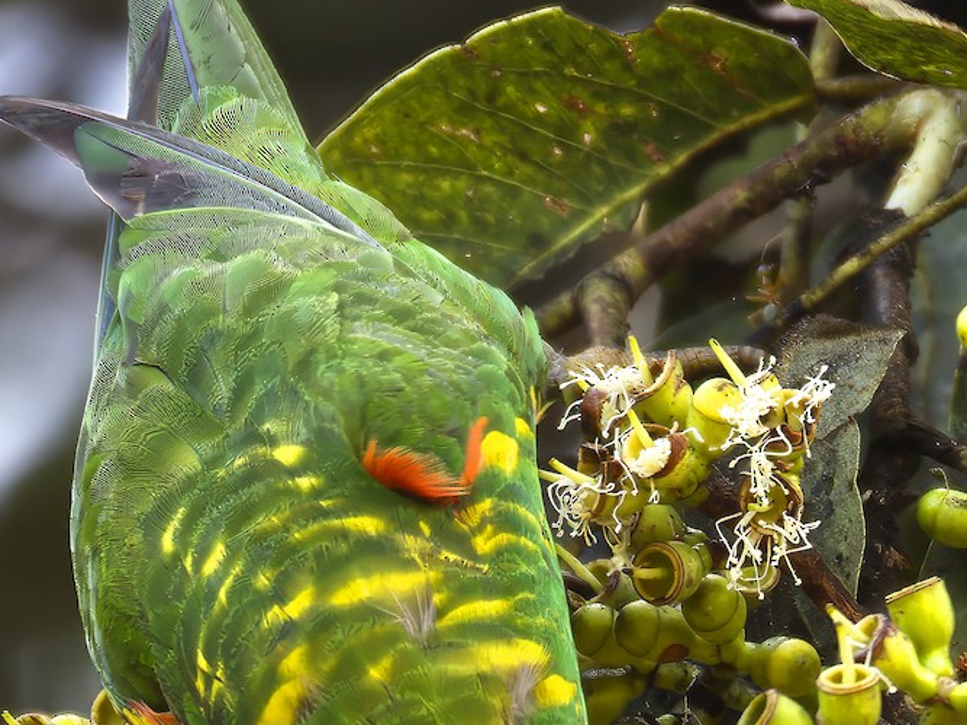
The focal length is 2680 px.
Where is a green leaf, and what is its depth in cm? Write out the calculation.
Location: (558, 129)
Edge pixels: (342, 177), (805, 60)
Size in pixels = sqrt((805 - 342)^2 + (177 - 60)^2) = 478 px
True size: about 7.3 cm
Depth = focal length * true size / size in pixels = 2680 * 7.3 / 478 = 40.9 cm
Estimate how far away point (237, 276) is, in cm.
40.3
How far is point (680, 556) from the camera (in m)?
0.324
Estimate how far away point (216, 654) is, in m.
0.366
